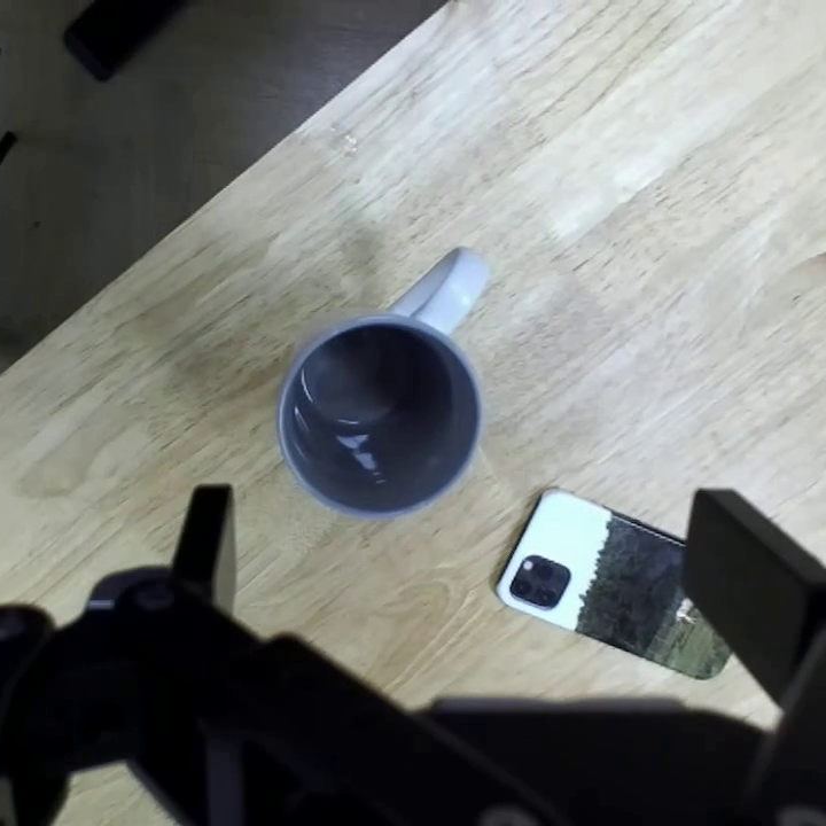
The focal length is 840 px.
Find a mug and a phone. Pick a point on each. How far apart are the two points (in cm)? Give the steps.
Mug: pixel (380, 415), depth ≈ 46.5 cm
Phone: pixel (607, 584), depth ≈ 48.9 cm
Difference across the image ≈ 16.6 cm
Depth difference = 48.9 − 46.5 = 2.4 cm
Distance = √(difference across the image² + depth difference²) = √(16.6² + 2.4²) = 16.8 cm
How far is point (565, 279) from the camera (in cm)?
45.9
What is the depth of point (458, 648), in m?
0.506
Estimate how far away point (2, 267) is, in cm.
112.5
